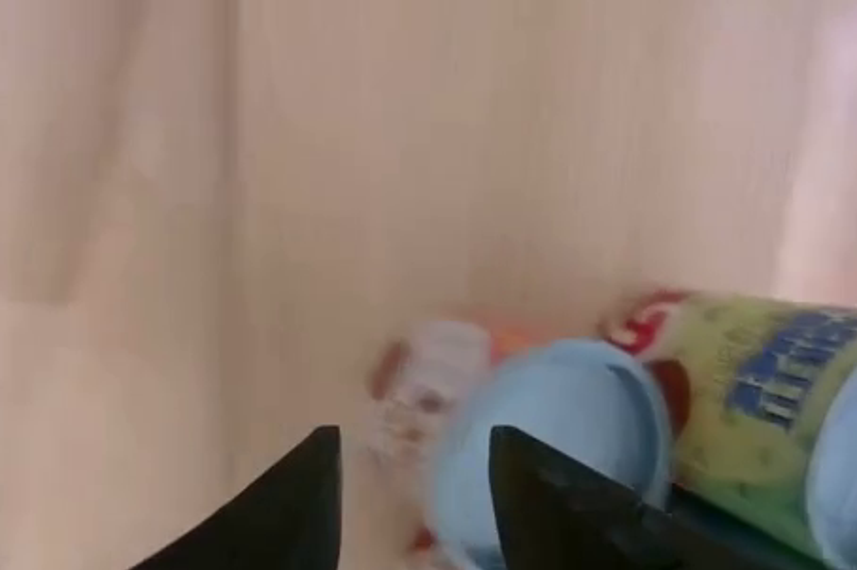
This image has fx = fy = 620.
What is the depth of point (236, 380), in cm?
22.3
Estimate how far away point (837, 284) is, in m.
0.291
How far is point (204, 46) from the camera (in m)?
0.201
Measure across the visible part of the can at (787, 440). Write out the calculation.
Physical size ≈ 5.8 cm
Opposite edges: (778, 538), (800, 303)
Size in the image = √((800 − 778)² + (538 − 303)²) = 236 px
